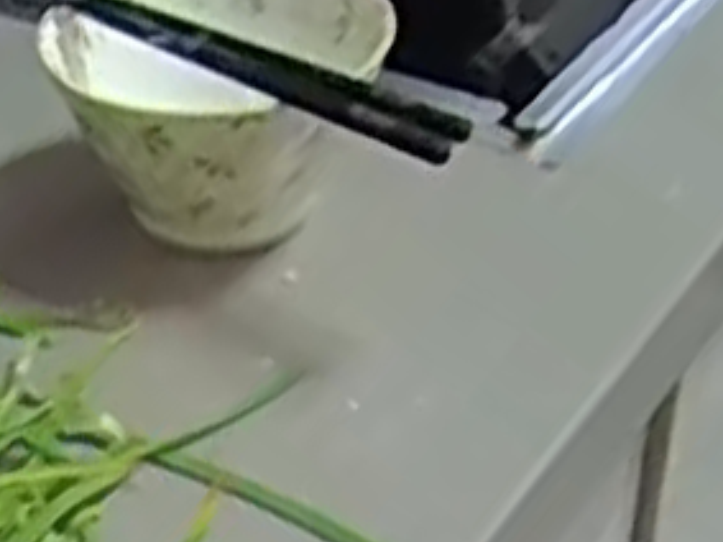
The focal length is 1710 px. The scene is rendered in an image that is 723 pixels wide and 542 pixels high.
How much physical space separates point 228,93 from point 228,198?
38 mm

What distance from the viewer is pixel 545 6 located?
202.1 cm

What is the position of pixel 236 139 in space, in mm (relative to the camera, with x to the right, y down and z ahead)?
(-42, -44, 569)

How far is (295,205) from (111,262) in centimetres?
14.9

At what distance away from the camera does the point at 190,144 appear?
0.577 m

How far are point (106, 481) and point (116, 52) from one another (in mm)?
174

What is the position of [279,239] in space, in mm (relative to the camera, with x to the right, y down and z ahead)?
(-30, -12, 626)

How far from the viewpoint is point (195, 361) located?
590 mm

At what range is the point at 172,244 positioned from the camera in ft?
2.054

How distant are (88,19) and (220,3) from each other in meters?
0.066

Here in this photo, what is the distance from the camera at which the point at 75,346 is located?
1.892 feet

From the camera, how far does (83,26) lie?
62.0 cm

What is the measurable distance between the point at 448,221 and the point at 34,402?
0.851 ft

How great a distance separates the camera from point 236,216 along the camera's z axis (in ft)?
2.002

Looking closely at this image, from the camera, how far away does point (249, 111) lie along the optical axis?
22.20 inches

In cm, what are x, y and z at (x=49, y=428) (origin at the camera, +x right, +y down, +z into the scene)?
(-9.9, 5.0, 53.8)

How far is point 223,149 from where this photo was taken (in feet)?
1.888
